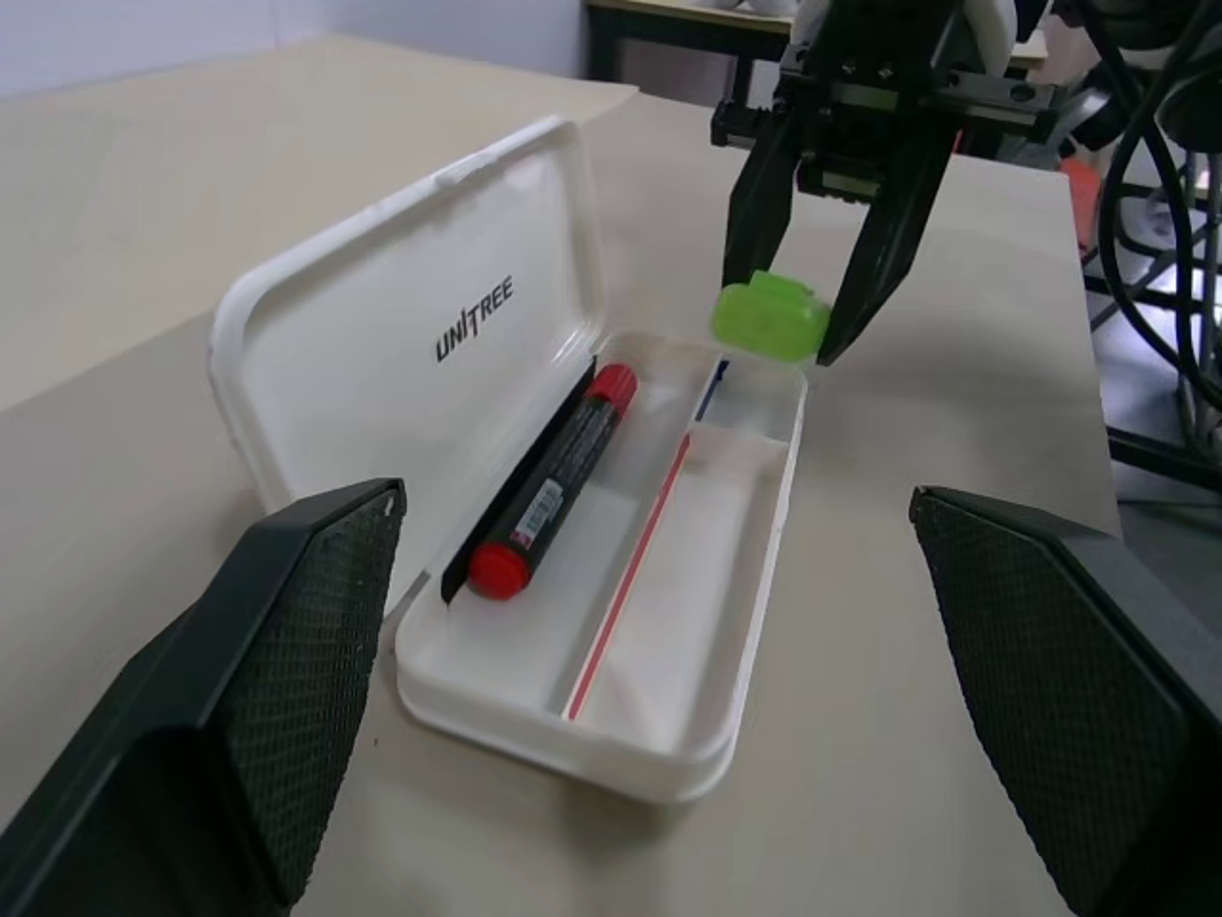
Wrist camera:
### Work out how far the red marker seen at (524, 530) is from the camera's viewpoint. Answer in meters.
Its depth is about 0.222 m.

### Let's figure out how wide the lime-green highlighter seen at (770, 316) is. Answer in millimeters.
I'd put it at 33 mm.

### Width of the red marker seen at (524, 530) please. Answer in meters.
It's about 0.016 m across.

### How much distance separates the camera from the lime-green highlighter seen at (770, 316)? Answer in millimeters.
It's roughly 221 mm from the lens.

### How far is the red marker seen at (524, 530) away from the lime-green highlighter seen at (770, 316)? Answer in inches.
approx 3.8 in

